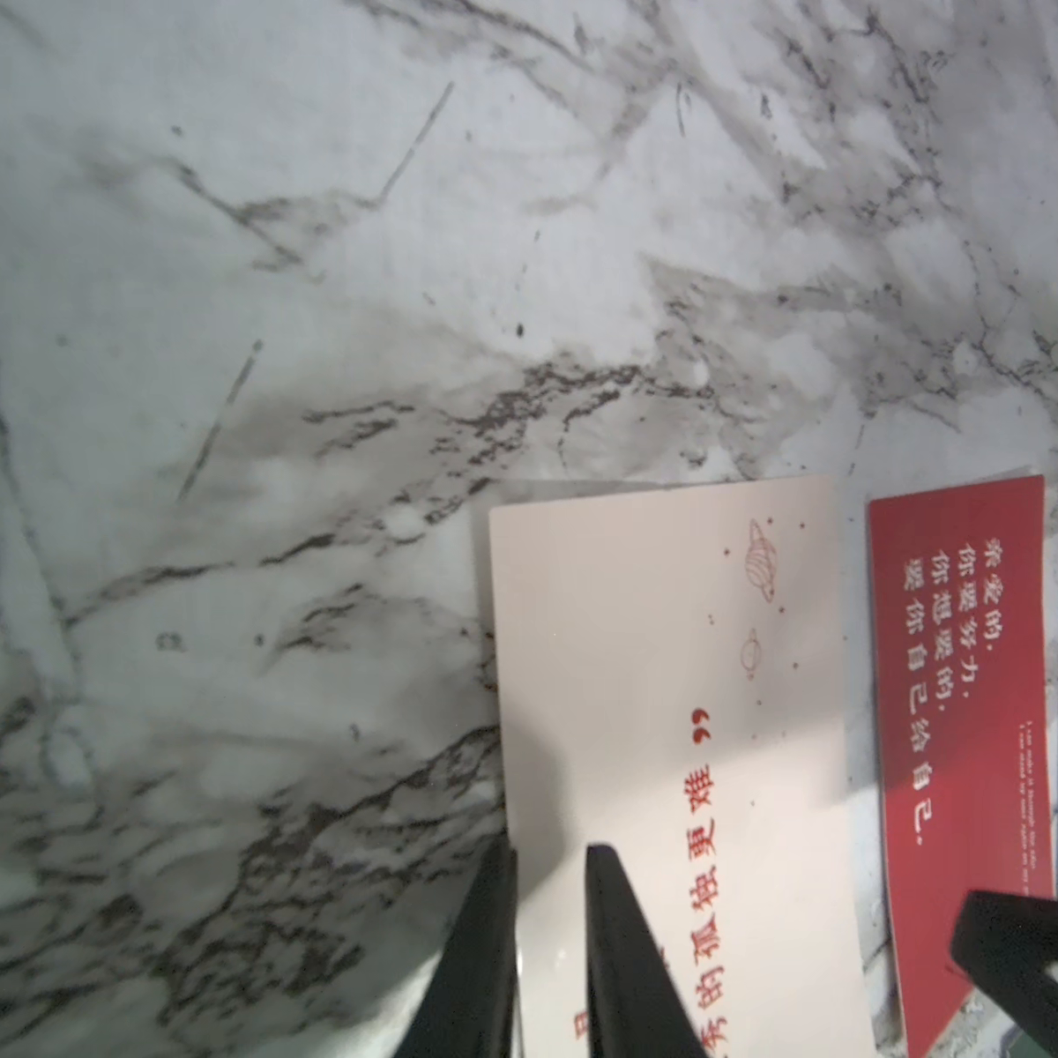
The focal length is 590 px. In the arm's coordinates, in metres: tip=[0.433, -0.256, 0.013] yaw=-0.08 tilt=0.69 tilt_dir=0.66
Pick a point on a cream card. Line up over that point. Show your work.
Cream card: pixel (670, 629)
Where the gripper would land: (539, 874)
Gap right in the image ~ 0.024 m
Gap up in the image ~ 0.034 m
Image right, in the arm's axes = (cos(yaw), sin(yaw)) = (cos(-0.08), sin(-0.08)) = (0.997, -0.080)
Image up, in the arm's axes = (-sin(yaw), cos(yaw)) = (0.080, 0.997)
Move = gap right * image right + gap up * image up = 0.024 * (0.997, -0.080) + 0.034 * (0.080, 0.997) = (0.027, 0.032) m
Goal = tip + move = (0.433, -0.256) + (0.027, 0.032) = (0.460, -0.224) m
Length of the move = sqrt(0.027**2 + 0.032**2) = 0.042 m
Lined up before moving (within 0.02 m)? 0.042 >= 0.02, so no
